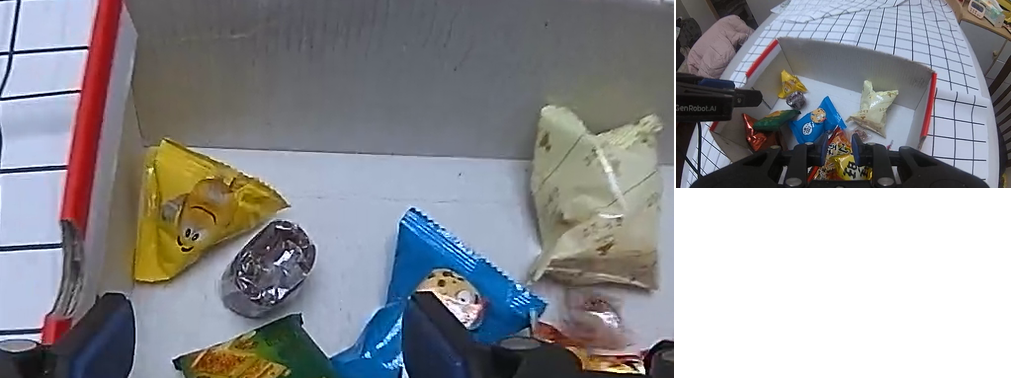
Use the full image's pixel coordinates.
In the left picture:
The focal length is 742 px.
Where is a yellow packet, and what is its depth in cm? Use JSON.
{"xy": [194, 211], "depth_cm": 28.7}
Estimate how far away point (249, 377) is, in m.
0.242
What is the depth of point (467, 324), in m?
0.260
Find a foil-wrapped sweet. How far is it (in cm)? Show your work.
Position in the image: (270, 270)
Edge pixels: (240, 248), (296, 293)
Size in the image = sqrt((296 - 240)^2 + (293 - 248)^2) = 72 px
Actual size ≈ 2.7 cm
Depth = focal length * actual size / size in the image = 742 * 2.7 / 72 = 27.8 cm
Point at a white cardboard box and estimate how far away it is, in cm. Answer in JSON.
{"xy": [436, 59], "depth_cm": 28.4}
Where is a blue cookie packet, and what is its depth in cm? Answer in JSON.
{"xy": [380, 343], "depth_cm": 26.3}
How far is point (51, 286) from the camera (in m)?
0.302
